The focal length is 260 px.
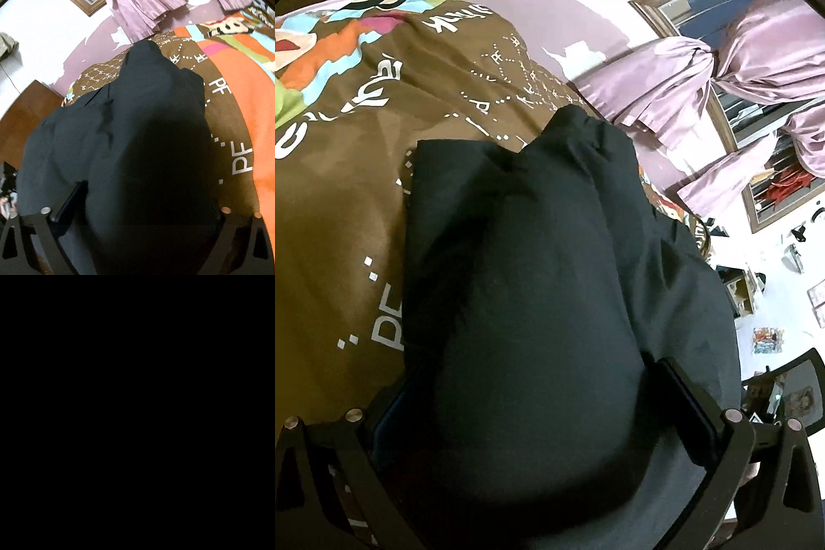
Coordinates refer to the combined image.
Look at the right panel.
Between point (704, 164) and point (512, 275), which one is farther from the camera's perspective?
point (704, 164)

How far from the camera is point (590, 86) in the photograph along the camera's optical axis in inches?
29.03

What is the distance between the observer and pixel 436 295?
0.110 meters

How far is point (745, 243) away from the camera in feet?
5.273

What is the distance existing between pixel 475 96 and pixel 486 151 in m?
0.182

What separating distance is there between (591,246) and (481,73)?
36.3 cm

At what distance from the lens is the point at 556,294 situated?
90 mm

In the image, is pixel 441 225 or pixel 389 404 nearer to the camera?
pixel 389 404

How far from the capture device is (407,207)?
0.433ft

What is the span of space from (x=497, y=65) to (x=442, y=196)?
445 mm

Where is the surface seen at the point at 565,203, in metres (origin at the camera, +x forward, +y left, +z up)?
(0.108, -0.006, 0.030)

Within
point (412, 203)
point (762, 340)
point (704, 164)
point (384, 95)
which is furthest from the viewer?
point (762, 340)

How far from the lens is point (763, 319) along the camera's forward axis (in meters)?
1.820

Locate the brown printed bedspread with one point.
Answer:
(308, 254)

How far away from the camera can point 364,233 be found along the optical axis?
0.113m

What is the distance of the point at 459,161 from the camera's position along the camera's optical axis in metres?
0.138

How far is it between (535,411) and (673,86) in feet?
3.423

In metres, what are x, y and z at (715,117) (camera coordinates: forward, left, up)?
(0.827, -0.743, 0.712)
